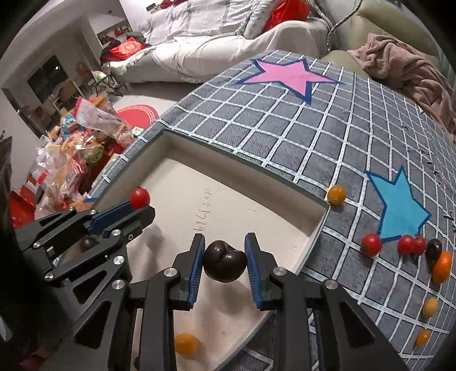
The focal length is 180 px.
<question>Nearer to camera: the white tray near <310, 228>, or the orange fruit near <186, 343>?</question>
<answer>the orange fruit</answer>
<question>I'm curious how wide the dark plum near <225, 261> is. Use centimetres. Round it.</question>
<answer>3 centimetres</answer>
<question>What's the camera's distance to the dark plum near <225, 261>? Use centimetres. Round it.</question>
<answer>10 centimetres</answer>
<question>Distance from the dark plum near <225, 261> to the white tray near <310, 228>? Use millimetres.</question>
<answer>87 millimetres</answer>
